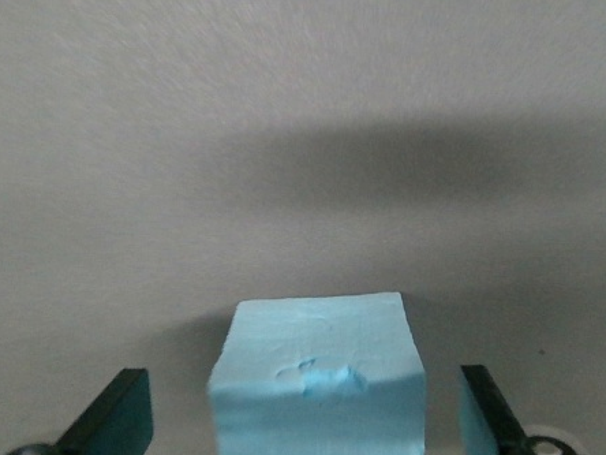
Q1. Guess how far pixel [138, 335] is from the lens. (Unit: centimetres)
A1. Roughly 20.3 cm from the viewpoint.

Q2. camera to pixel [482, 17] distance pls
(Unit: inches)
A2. I'd say 6.5 in.

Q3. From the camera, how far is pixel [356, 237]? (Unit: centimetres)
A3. 18.8 cm or so.

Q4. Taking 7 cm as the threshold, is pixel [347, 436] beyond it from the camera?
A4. Yes.

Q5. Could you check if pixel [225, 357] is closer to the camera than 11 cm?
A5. No.

